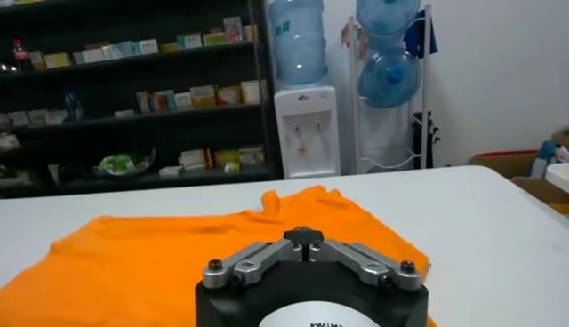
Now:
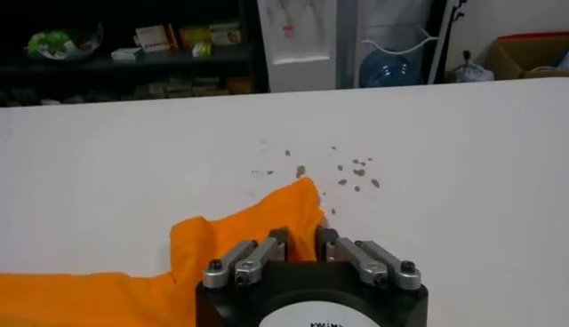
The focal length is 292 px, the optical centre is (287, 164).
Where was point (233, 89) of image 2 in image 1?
hidden
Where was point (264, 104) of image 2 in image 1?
[290, 185]
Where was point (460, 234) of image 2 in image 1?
[401, 234]
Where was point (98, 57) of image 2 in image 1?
[147, 173]
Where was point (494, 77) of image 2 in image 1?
hidden
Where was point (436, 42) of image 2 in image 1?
[419, 158]
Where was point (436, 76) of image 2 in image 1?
hidden
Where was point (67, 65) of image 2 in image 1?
[123, 179]
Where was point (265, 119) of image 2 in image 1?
[292, 192]
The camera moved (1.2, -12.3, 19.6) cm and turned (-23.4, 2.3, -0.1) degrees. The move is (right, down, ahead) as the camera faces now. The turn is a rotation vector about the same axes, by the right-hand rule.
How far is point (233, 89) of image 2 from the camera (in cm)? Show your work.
In image 1: hidden, so can't triangulate
Estimated depth ≈ 161.2 cm
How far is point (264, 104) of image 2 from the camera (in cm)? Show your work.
In image 1: (290, 185)
Lens distortion: small
Corrected for the turn = (290, 185) rotated by (23.4, -2.3, 0.1) degrees = (278, 62)
Disparity in y = 62 - 104 = -42 px
Pixels from centre = 62 - 164 = -102 px
Depth = (focal length * move down - pixels from centre * move ahead) / disparity = (292 * (-12.3) - (-102) * 19.6) / (-42) = (-3591.6 - (-1999.2)) / (-42) = -1592.4 / (-42) = 37.9 cm
